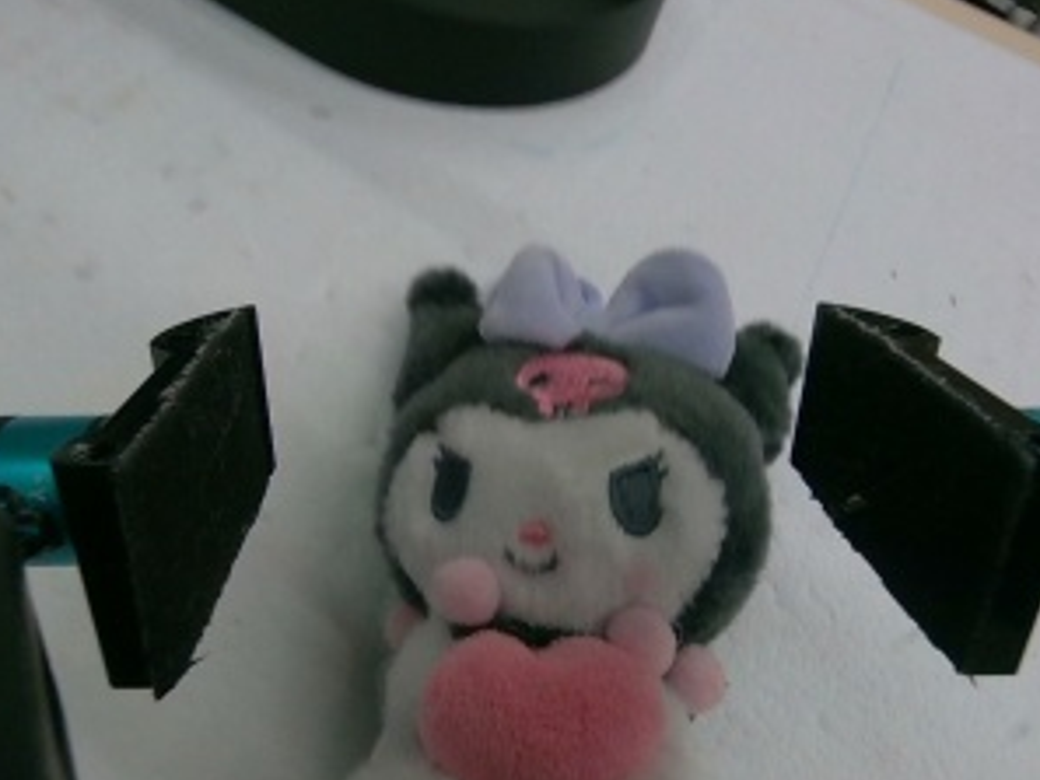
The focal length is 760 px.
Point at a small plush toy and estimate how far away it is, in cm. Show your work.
Position in the image: (593, 417)
Opposite edges: (380, 515), (759, 566)
Size in the image = sqrt((759 - 380)^2 + (566 - 515)^2) = 382 px
Physical size: about 6.0 cm
Distance = focal length * physical size / size in the image = 760 * 6.0 / 382 = 11.9 cm
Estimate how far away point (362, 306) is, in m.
0.186
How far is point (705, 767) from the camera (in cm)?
14.3
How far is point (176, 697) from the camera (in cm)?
13.5
